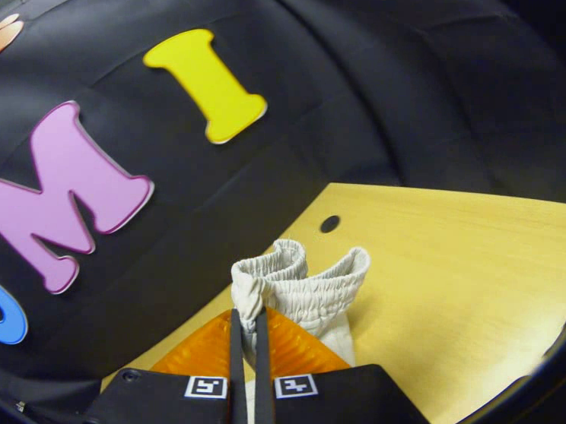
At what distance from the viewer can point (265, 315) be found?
0.383ft

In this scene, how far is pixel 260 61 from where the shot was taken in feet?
1.52

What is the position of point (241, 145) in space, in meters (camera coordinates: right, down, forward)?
(-0.086, -0.163, 0.502)

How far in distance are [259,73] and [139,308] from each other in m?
0.68

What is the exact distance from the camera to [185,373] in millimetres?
63

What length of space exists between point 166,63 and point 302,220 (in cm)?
57.1

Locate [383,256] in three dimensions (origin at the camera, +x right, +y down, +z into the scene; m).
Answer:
(0.186, 0.091, 0.413)

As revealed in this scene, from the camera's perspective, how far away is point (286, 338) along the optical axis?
95mm

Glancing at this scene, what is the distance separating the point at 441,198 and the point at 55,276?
2.677 ft

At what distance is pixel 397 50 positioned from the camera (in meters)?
0.41

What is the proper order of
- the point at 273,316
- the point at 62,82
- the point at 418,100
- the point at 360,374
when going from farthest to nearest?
the point at 418,100 → the point at 62,82 → the point at 273,316 → the point at 360,374

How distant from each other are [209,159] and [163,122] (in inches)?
5.01

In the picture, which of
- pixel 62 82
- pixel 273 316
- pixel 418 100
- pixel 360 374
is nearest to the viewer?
pixel 360 374

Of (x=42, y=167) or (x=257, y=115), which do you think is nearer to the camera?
(x=42, y=167)

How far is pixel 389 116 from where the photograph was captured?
0.58 m

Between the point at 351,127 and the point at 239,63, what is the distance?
389 mm

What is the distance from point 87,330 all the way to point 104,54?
715 mm

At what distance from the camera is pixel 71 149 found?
297 millimetres

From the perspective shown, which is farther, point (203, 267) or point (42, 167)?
point (203, 267)

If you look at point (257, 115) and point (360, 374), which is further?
point (257, 115)

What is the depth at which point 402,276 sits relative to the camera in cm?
34.4

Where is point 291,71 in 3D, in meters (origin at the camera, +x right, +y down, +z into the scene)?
(0.038, -0.393, 0.514)

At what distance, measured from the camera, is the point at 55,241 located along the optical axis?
1.012 ft
